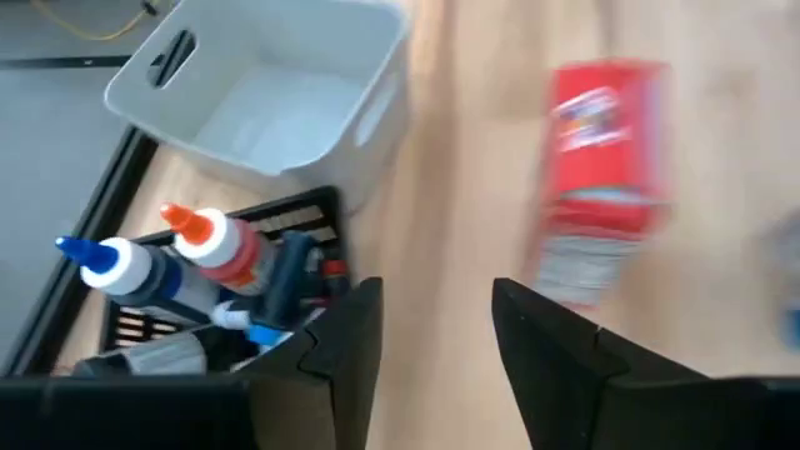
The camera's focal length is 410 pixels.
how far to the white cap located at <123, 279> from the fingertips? roughly 17.1 centimeters
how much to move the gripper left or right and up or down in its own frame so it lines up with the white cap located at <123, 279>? left 14.8 centimeters; down 3.5 centimeters
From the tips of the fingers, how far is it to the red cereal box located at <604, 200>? roughly 7.1 centimeters
